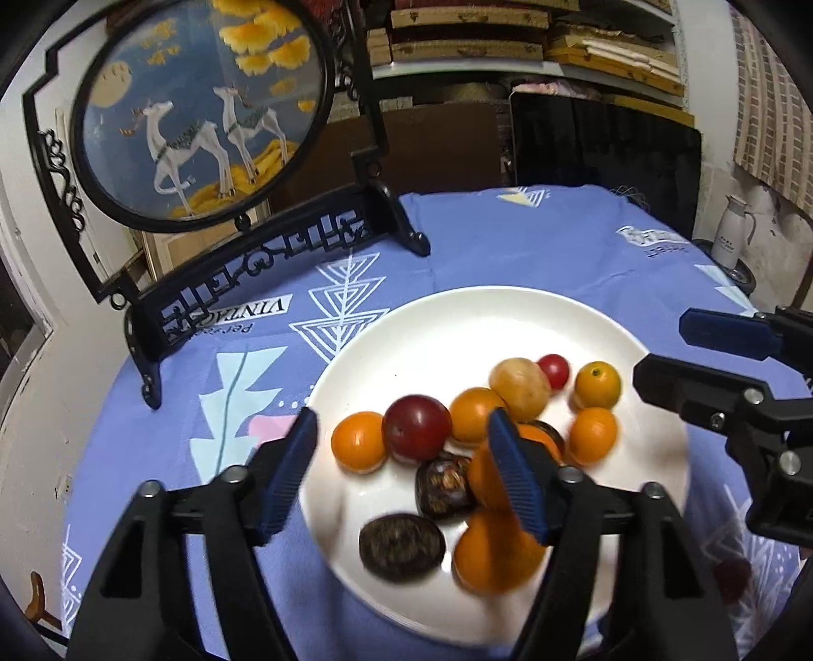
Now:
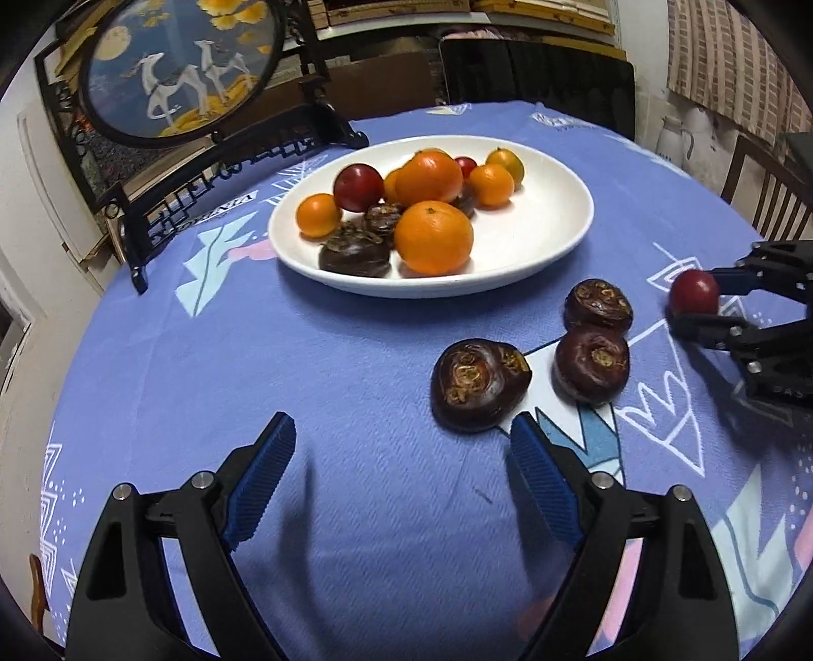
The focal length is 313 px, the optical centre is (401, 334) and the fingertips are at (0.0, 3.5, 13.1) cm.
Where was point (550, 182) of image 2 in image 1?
[650, 409]
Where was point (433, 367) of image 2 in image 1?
out of view
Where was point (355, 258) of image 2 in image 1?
[404, 576]
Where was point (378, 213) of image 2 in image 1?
[439, 482]
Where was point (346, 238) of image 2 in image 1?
[395, 550]
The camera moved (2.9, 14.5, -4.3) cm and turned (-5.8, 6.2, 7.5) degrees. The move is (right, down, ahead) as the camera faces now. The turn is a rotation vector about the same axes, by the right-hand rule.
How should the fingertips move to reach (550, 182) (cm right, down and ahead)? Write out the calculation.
Same point in image 1: (650, 409)
Lens distortion: too large to triangulate
Estimated depth ≈ 23.0 cm
Right of the camera ≈ 13.1 cm
Down from the camera ≈ -13.3 cm
Offset = (right, down, depth) - fingertips = (13.1, -13.3, 23.0) - (0.0, 3.5, 13.1) = (13.1, -16.8, 9.9) cm
Is that point where the fingertips would close? no
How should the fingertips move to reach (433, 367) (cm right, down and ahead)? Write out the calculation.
Same point in image 1: out of view, so can't triangulate
Estimated depth ≈ 14.2 cm
Right of the camera = (x - centre x) · depth / focal length = (433 - 401) · 14.2 / 313 = 1.5 cm
Down from the camera = (y - centre y) · depth / focal length = (367 - 334) · 14.2 / 313 = 1.5 cm
Offset = (right, down, depth) - fingertips = (1.5, 1.5, 14.2) - (0.0, 3.5, 13.1) = (1.5, -2.0, 1.1) cm
Is that point where the fingertips would close? no
